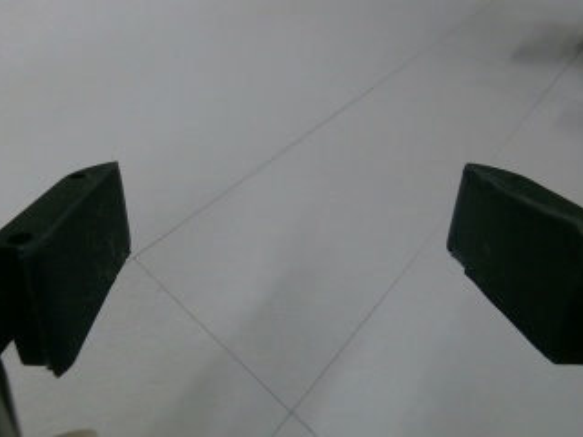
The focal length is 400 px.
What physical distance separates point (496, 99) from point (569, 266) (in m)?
0.266

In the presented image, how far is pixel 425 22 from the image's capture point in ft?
1.198

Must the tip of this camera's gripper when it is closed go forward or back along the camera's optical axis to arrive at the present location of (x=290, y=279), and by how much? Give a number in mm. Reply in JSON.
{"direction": "forward", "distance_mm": 69}

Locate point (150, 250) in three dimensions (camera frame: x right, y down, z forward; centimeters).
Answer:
(-6.4, 1.4, 17.4)

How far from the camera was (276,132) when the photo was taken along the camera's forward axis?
0.239 m

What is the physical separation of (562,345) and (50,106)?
0.261 m

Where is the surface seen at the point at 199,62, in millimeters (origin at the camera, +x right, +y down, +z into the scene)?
(-65, -110, 275)

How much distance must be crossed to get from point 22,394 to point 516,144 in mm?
293

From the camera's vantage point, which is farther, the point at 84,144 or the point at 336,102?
the point at 336,102

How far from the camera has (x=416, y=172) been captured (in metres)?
0.233

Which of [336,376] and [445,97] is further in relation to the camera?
[445,97]

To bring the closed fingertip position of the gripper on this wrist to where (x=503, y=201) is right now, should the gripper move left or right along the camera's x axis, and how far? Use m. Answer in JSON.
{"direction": "right", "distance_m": 0.046}

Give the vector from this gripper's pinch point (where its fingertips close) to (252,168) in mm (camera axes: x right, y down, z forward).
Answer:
(-19, -23, 109)

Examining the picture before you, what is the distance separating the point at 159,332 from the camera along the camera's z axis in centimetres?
15.2

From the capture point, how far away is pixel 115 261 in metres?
0.089

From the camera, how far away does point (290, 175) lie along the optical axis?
21.7 centimetres

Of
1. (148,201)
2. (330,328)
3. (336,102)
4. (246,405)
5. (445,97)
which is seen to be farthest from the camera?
(445,97)

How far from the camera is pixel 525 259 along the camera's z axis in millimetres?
79

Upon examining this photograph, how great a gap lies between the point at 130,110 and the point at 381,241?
0.542ft

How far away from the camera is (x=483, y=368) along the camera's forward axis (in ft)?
0.538

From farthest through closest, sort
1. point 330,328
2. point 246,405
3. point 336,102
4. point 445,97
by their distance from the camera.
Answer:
point 445,97 > point 336,102 > point 330,328 > point 246,405

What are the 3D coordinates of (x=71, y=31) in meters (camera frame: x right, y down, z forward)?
(-0.163, -0.139, 0.281)

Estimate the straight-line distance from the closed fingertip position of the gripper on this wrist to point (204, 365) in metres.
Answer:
0.078

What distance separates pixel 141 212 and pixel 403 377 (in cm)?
13.6

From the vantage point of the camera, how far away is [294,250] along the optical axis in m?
0.186

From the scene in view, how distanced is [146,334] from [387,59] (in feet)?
0.881
